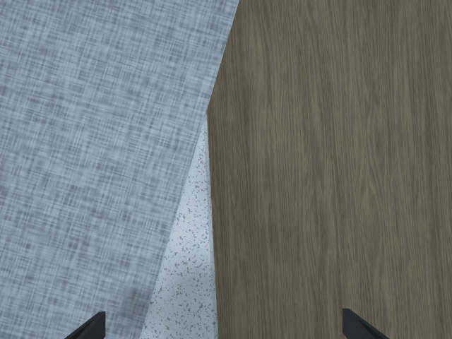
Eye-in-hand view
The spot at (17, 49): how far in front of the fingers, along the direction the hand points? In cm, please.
5 centimeters
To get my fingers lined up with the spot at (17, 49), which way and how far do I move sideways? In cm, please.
12 centimeters left
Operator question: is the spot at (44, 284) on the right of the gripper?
nope
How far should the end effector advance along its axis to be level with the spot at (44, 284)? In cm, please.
5 centimeters
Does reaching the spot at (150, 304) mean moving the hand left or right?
left
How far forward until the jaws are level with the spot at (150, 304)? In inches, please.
2 inches
